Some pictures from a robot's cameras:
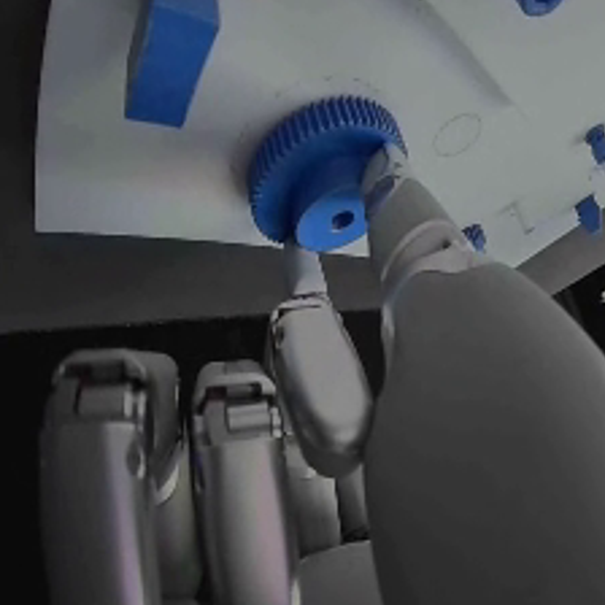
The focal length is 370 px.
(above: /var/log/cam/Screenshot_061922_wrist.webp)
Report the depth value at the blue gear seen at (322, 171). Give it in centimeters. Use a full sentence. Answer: The camera's distance to the blue gear seen at (322, 171) comes out to 11.9 cm.
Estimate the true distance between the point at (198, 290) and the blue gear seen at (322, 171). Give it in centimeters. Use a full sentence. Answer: The vector from the point at (198, 290) to the blue gear seen at (322, 171) has a length of 10.9 cm.
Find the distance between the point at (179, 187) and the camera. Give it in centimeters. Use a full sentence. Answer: The camera's distance to the point at (179, 187) comes out to 12.8 cm.
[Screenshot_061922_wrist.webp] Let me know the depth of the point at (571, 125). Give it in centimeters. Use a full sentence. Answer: The point at (571, 125) is at a depth of 14.4 cm.
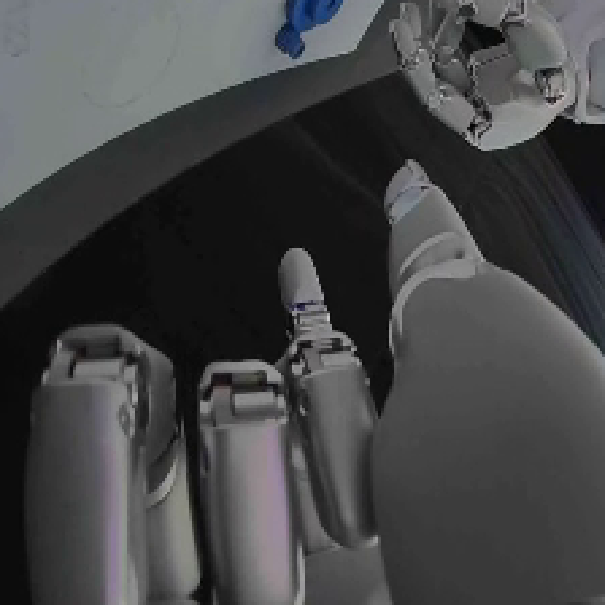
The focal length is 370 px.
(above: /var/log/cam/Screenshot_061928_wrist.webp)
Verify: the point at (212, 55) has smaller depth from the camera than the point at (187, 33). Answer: no
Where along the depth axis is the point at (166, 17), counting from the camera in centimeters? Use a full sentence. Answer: The range from the camera to the point at (166, 17) is 18.3 cm.
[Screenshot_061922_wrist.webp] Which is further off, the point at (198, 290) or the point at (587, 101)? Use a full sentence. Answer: Of the two, the point at (198, 290) and the point at (587, 101), the farther is the point at (198, 290).
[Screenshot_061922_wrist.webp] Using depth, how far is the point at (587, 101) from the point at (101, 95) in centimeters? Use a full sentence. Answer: The distance of the point at (587, 101) from the point at (101, 95) is about 19.4 cm.
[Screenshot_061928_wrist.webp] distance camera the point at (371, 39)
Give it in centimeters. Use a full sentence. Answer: Judging by eye, the point at (371, 39) is 43.0 cm from the camera.
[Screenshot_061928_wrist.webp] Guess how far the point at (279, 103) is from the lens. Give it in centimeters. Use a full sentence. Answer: The point at (279, 103) appears at a camera distance of 39.4 cm.
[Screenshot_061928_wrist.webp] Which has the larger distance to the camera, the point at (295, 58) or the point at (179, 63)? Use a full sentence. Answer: Of the two, the point at (295, 58) and the point at (179, 63), the farther is the point at (295, 58).
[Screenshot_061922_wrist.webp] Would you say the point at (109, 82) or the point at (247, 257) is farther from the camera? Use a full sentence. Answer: Measured from the camera, the farther of the point at (109, 82) and the point at (247, 257) is the point at (247, 257).
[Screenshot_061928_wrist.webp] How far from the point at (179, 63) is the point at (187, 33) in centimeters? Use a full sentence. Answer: The direct distance between the point at (187, 33) and the point at (179, 63) works out to 1.9 cm.
